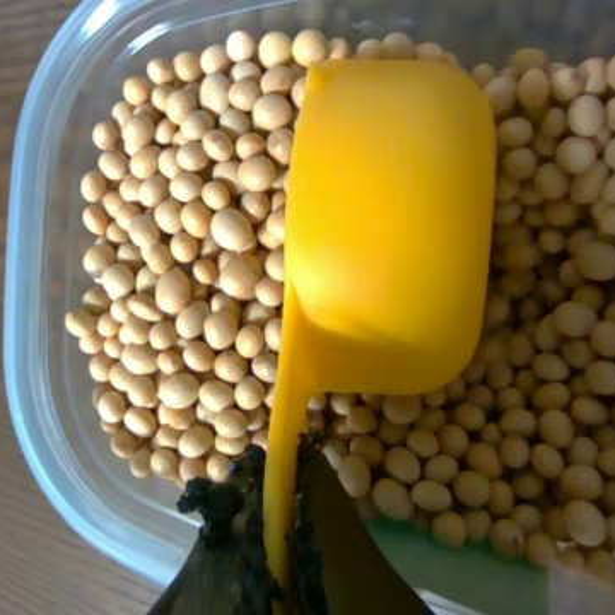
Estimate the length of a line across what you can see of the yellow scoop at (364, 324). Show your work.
Physical span ≈ 3.1 cm
Edges: (285, 318), (479, 334)
Apparent span = √((479 − 285)² + (334 − 318)²) = 195 px
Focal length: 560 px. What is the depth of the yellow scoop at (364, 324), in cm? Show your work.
Distance = focal length × physical span ÷ apparent span = 560 × 3.1 ÷ 195 = 8.9 cm
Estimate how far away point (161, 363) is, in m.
0.12
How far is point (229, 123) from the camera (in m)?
0.11
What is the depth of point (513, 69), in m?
0.10
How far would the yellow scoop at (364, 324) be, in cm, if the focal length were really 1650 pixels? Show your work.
Distance = focal length × physical span ÷ apparent span = 1650 × 3.1 ÷ 195 = 26.2 cm
